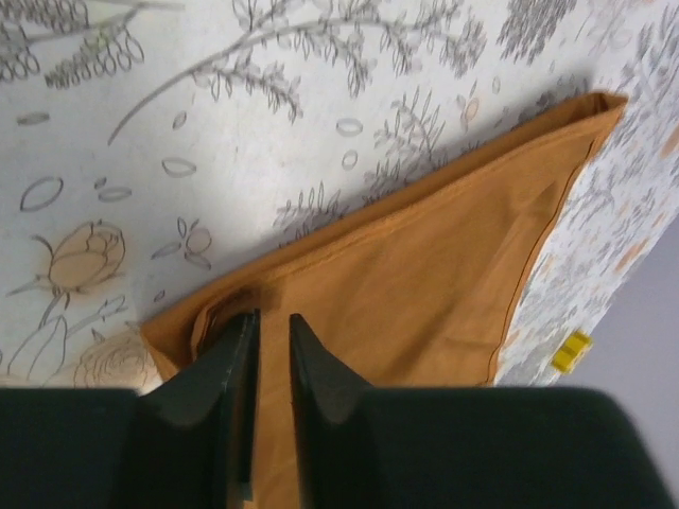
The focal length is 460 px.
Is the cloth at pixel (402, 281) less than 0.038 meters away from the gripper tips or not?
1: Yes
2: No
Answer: 2: No
